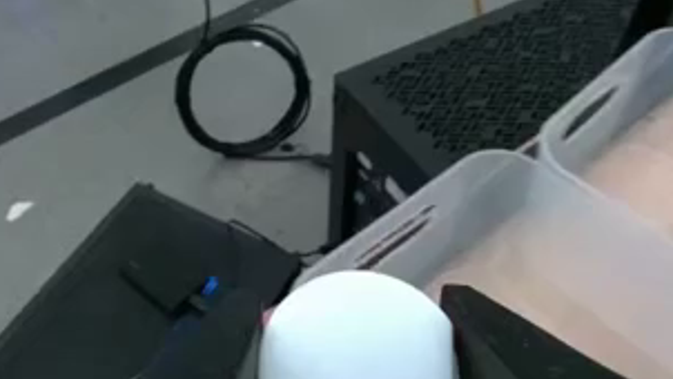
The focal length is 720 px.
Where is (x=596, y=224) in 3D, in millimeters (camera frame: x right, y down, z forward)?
(115, 16, 334)

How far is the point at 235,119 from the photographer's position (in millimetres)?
1616

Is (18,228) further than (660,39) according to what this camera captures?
Yes

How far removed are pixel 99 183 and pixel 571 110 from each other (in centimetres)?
130.9

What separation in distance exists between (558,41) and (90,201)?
0.983m

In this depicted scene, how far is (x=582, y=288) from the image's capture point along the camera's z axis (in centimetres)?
37.2

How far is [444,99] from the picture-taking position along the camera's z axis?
87.8cm

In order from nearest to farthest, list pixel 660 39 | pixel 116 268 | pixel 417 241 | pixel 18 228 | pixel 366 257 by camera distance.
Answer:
pixel 366 257 < pixel 417 241 < pixel 660 39 < pixel 116 268 < pixel 18 228

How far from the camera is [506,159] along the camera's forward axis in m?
0.343

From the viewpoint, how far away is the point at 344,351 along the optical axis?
88mm

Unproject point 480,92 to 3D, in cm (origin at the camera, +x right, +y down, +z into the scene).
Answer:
(17.1, -11.7, 88.7)

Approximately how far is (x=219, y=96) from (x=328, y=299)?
5.266 feet

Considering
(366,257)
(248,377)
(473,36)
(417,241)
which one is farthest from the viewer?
(473,36)

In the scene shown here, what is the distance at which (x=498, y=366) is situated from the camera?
0.267 feet

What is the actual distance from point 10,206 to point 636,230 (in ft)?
4.619

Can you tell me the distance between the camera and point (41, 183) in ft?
4.936

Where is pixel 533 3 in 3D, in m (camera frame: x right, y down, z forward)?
(0.266, -0.253, 1.005)

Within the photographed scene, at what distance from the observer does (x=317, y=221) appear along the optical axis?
1478 mm

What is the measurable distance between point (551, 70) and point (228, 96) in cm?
90.3

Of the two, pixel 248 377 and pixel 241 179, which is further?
pixel 241 179

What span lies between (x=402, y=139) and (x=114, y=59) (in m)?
1.158

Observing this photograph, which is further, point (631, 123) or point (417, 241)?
point (631, 123)

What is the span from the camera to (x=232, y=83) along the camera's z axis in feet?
5.523
